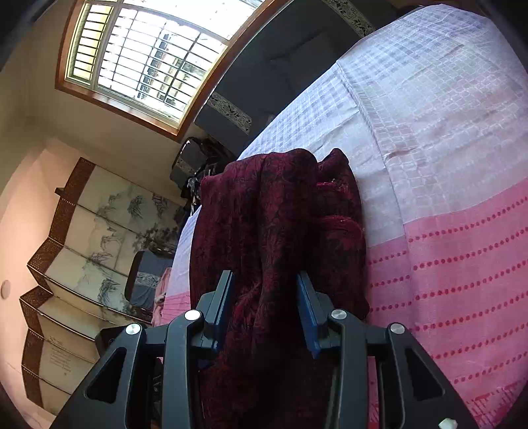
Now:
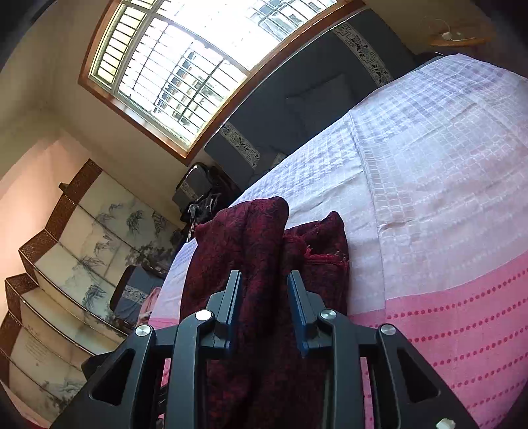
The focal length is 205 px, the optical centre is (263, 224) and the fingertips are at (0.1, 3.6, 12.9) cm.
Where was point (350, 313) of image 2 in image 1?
[369, 245]
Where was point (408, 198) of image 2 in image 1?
[408, 129]
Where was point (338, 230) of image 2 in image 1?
[343, 164]
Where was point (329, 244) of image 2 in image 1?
[336, 178]
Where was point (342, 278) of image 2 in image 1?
[355, 212]
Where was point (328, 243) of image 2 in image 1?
[335, 177]
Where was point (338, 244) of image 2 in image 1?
[345, 177]
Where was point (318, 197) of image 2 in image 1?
[318, 141]
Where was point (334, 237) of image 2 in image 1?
[340, 171]
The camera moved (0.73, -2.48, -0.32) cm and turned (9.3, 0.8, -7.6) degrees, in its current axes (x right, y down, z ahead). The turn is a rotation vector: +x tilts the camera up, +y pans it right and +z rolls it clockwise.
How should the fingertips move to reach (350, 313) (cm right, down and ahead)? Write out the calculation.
In image 1: (369, 245)
Lens distortion: too large to triangulate
Depth ≈ 16.0 cm
Right of the camera ≈ 7.8 cm
Down from the camera ≈ 8.0 cm
Offset = (right, down, depth) - fingertips = (7.8, 8.0, 16.0) - (0.1, 3.6, 12.9) = (7.7, 4.4, 3.1) cm
Between the fingers? no
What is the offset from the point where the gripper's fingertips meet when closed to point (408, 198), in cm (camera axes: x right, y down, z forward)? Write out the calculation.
In image 1: (408, 129)
Lens distortion: too large to triangulate
Depth ≈ 17.2 cm
Right of the camera ≈ 15.0 cm
Down from the camera ≈ -2.7 cm
Offset = (right, down, depth) - fingertips = (15.0, -2.7, 17.2) - (0.1, 3.6, 12.9) = (14.9, -6.3, 4.3) cm
Between the fingers? no
